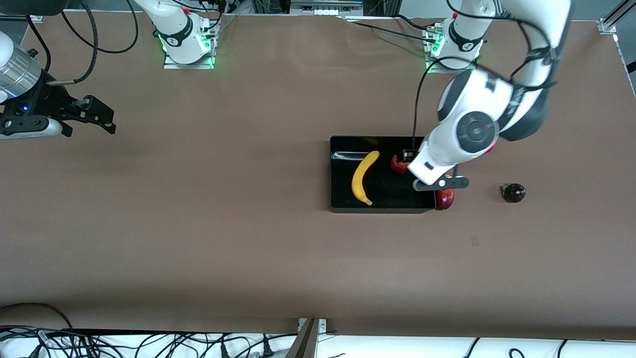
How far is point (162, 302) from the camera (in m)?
0.986
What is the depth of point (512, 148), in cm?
115.1
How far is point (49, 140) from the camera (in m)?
1.160
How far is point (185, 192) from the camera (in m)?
1.100
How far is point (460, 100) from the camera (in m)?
0.585
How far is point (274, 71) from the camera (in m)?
1.255
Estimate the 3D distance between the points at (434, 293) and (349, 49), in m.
0.927
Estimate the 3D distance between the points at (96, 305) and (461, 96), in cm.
114.7
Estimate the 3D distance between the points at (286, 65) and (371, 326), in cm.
96.2
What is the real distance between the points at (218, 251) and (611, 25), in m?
1.758
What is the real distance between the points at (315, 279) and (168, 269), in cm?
46.3
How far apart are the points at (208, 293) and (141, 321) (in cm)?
20.6
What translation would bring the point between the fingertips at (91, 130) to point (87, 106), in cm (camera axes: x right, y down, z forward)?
6.3, -2.8, -9.8
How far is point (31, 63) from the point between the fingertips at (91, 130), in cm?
20.1
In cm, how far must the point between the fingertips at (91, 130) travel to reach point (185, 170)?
45.1
